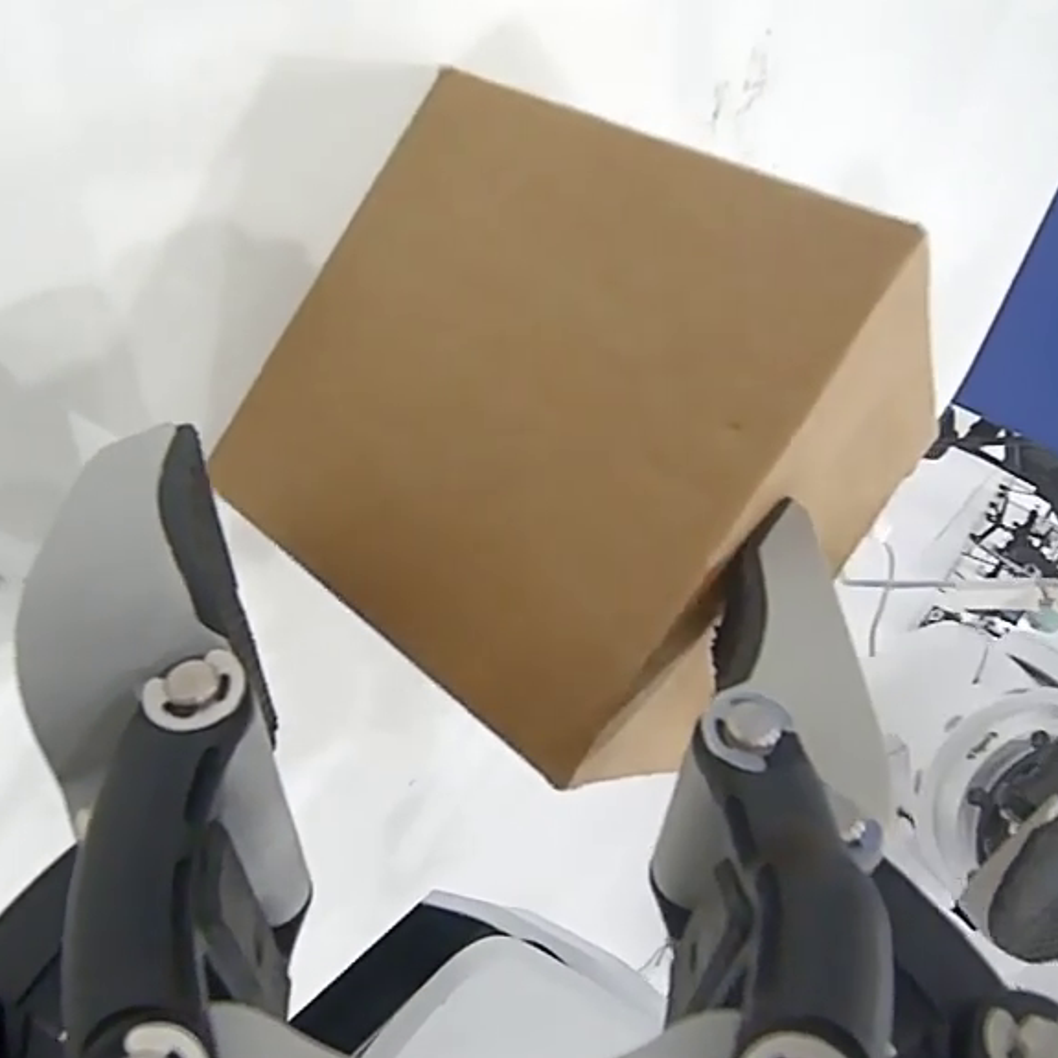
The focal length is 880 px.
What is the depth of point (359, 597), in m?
0.134
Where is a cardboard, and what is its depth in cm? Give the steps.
Position in the image: (565, 356)
Edge pixels: (432, 676), (737, 168)
Apparent span = √((737 − 432)² + (676 − 168)²) = 593 px
True span ≈ 8.2 cm
Distance = focal length × true span ÷ apparent span = 880 × 8.2 ÷ 593 = 12.2 cm
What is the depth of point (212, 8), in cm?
11.0
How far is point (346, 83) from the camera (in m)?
0.130
